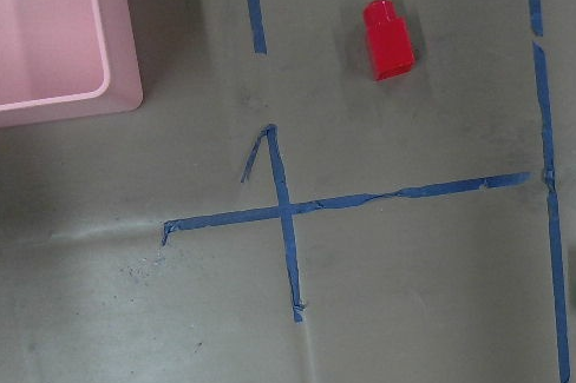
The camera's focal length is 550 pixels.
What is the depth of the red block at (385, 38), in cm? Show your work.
True size: about 3.3 cm
Edge pixels: (367, 43), (407, 33)
Size in the image = sqrt((407 - 367)^2 + (43 - 33)^2) = 41 px
Depth = focal length * true size / size in the image = 550 * 3.3 / 41 = 44.3 cm
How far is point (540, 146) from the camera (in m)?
0.48
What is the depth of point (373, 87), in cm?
47.4
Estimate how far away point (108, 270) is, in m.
0.49
